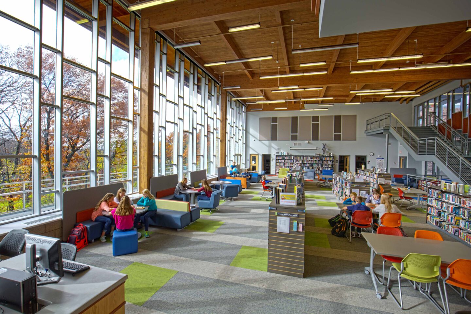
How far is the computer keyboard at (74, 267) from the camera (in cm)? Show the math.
Opposite edges: (62, 261), (90, 268)
Physical size ≈ 29.3 cm
Apparent size = √((90 − 62)² + (268 − 261)²) = 29 px
Focal length ≈ 230 px
Distance = focal length × physical size ÷ apparent size = 230 × 29.3 ÷ 29 = 232.4 cm
